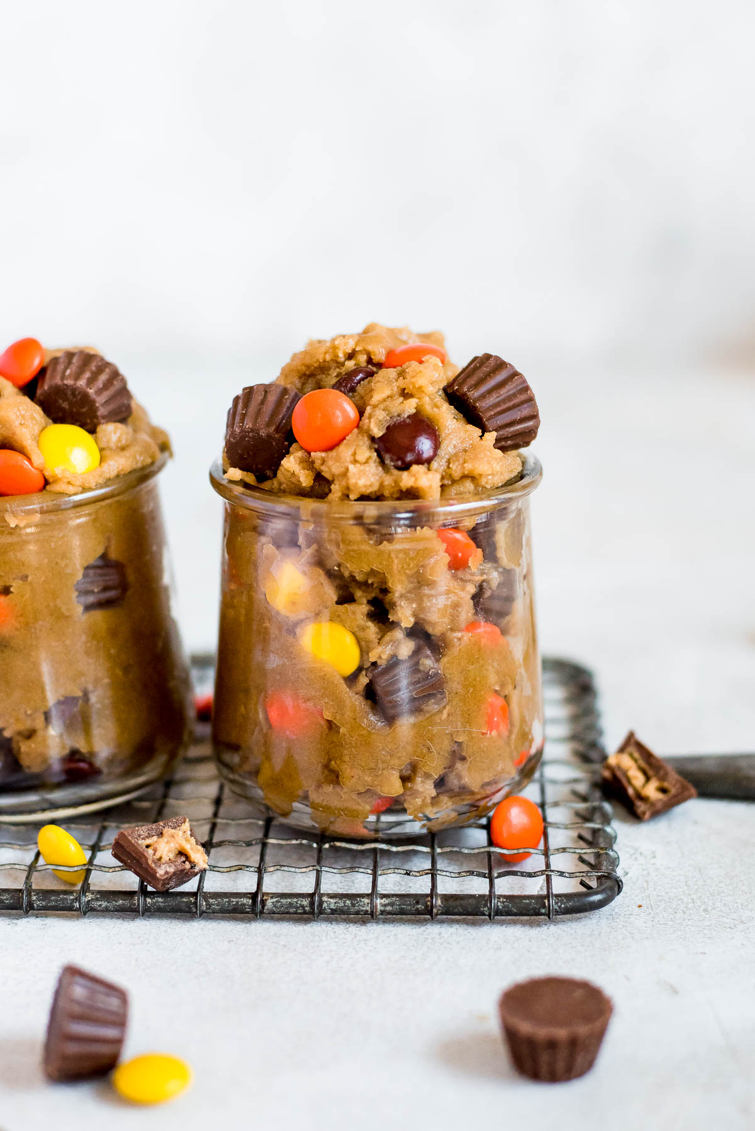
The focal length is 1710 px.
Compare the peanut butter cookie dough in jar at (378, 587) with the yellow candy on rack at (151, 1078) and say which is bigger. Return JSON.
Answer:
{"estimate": "peanut butter cookie dough in jar"}
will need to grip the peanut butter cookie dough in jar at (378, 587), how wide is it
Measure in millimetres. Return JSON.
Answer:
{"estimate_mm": 65}
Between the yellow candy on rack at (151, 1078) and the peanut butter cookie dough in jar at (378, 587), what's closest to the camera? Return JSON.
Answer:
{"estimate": "yellow candy on rack"}
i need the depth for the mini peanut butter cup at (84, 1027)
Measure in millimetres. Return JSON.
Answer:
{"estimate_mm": 304}
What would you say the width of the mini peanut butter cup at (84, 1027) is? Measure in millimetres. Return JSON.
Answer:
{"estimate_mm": 19}
